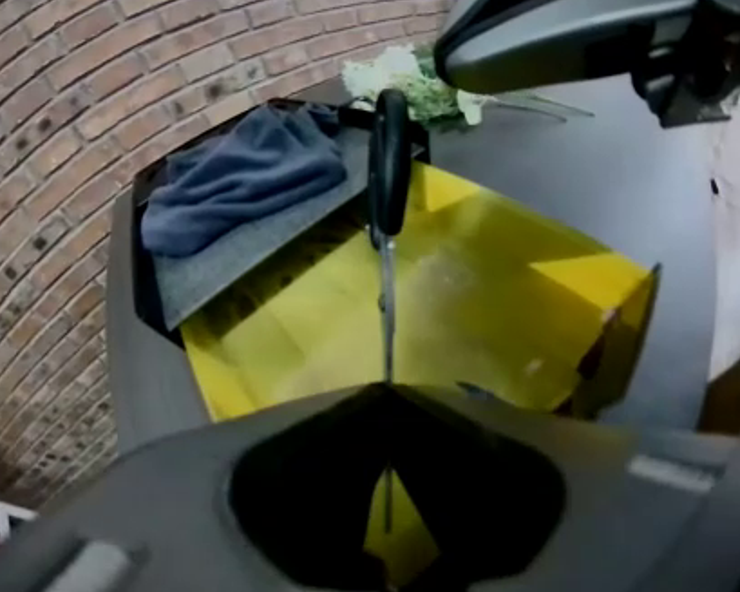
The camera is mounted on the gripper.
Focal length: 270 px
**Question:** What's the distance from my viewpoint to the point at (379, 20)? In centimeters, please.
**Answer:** 55.1 centimeters

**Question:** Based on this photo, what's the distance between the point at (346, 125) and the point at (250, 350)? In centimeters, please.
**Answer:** 20.2 centimeters

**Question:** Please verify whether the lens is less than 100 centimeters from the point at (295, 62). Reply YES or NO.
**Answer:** YES

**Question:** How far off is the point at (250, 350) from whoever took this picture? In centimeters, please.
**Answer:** 17.3 centimeters

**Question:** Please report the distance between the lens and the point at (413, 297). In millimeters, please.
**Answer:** 175 millimeters

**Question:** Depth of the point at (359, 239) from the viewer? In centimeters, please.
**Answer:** 21.2 centimeters

